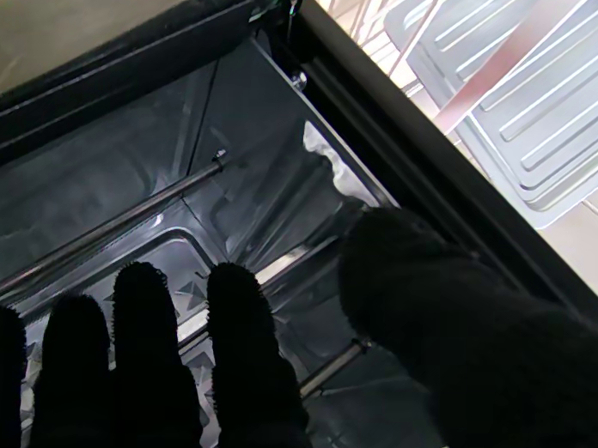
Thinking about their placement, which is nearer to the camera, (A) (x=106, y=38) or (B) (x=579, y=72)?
(A) (x=106, y=38)

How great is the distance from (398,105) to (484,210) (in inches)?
1.61

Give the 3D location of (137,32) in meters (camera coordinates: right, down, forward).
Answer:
(-0.049, -0.058, 0.136)

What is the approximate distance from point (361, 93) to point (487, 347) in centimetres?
11.1

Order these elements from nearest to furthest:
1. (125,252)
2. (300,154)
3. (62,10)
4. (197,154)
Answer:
(62,10) → (300,154) → (197,154) → (125,252)

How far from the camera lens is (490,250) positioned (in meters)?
0.15

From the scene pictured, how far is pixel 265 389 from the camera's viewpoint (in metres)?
0.10

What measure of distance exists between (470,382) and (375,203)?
0.331 feet

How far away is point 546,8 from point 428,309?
13.2cm

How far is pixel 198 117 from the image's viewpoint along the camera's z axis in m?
0.22

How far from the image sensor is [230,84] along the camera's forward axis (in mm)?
191

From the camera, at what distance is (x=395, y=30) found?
0.955 feet

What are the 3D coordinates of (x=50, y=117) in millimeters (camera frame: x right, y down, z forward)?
(-75, -33, 131)

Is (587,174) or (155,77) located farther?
(587,174)

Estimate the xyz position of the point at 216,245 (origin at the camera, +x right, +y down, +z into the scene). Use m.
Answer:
(-0.055, 0.014, 0.305)

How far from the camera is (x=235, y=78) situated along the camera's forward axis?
0.19m

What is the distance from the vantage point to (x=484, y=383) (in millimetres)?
67

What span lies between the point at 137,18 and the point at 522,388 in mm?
170

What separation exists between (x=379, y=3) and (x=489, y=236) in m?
0.17

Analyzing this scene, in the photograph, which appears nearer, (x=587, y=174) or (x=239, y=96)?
(x=239, y=96)

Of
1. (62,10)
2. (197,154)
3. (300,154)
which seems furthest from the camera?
(197,154)

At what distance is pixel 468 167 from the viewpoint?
0.15m

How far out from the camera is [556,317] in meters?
0.07
